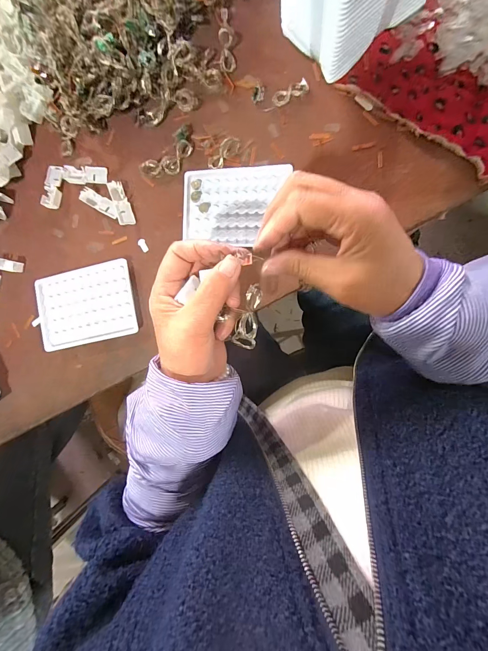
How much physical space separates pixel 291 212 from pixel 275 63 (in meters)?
0.29

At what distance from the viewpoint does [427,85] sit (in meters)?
0.32

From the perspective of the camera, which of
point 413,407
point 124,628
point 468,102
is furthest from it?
point 468,102

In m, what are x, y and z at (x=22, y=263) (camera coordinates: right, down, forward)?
(-0.301, -0.085, 0.399)

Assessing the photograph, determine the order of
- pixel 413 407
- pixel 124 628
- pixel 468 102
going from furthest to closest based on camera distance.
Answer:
pixel 468 102 > pixel 413 407 > pixel 124 628

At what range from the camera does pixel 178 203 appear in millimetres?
363

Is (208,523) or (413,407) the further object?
(413,407)

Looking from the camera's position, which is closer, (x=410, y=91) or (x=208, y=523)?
(x=208, y=523)

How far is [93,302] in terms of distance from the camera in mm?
376

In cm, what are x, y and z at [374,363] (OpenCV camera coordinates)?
(15.8, 4.6, 35.5)

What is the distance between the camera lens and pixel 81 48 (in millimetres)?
322

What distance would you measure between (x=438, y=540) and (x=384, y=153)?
36.1 cm

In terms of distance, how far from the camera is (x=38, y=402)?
40.0cm

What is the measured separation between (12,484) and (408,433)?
33.00 inches

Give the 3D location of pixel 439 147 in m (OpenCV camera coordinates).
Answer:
(0.215, -0.196, 0.323)

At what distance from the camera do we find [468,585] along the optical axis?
0.15 metres

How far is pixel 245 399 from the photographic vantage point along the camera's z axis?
0.39 meters

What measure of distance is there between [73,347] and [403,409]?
38.3 centimetres

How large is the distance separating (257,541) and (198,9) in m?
0.55

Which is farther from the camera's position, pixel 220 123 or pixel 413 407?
pixel 220 123

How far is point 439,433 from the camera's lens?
0.707ft

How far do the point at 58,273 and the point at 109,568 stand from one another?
0.33 metres

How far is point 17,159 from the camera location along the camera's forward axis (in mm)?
395
